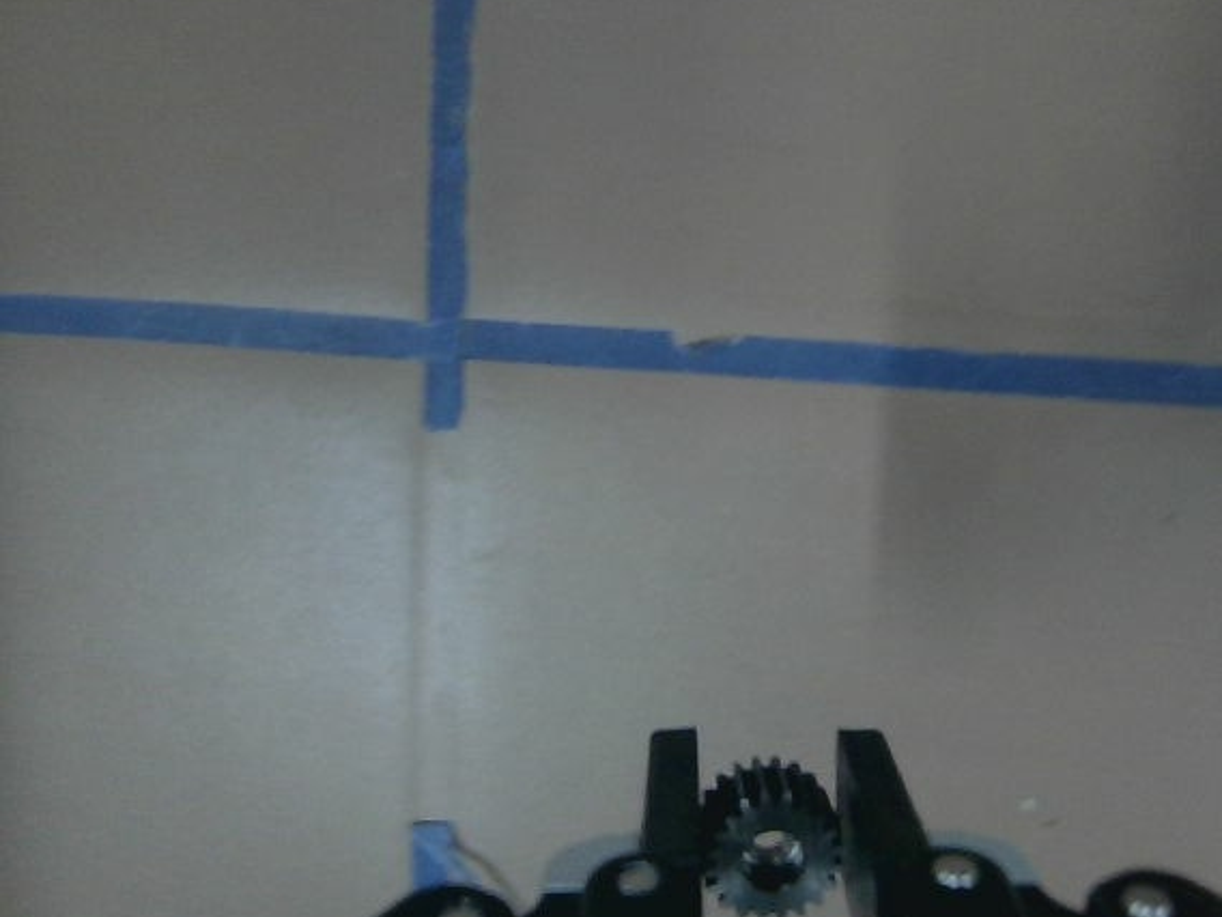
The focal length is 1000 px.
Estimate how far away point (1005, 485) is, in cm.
23.8
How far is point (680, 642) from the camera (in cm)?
24.8
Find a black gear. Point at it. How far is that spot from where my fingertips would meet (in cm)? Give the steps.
Where the fingertips would meet: pixel (766, 793), depth ≈ 16.0 cm
Black gear: pixel (771, 851), depth ≈ 13.2 cm
Ahead = object depth - fingertip depth = 13.2 - 16.0 = -2.8 cm
Right of the fingertips ≈ -0.1 cm
Down from the fingertips ≈ -0.2 cm
Distance = √(ahead² + right² + down²) = √((-2.8)² + (-0.1)² + (-0.2)²) = 2.8 cm
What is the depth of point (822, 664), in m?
0.246
